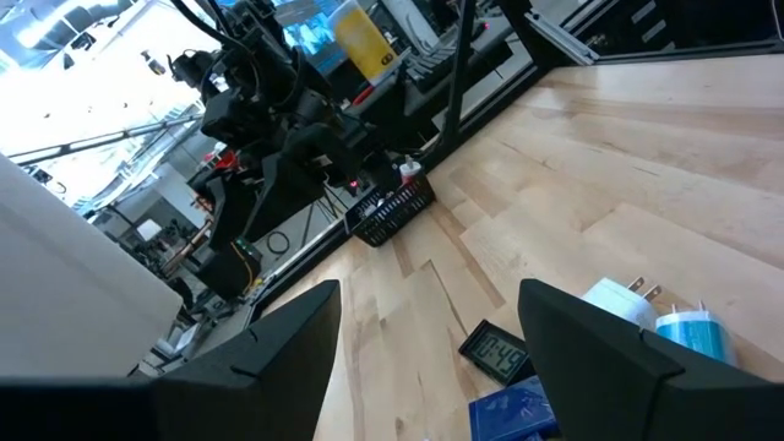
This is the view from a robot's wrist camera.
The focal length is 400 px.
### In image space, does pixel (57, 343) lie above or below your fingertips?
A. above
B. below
B. below

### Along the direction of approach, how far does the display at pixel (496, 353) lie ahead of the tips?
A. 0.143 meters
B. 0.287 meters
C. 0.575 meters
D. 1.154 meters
A. 0.143 meters

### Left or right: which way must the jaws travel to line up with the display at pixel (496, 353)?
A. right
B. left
A. right

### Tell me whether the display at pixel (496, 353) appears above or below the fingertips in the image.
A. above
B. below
B. below

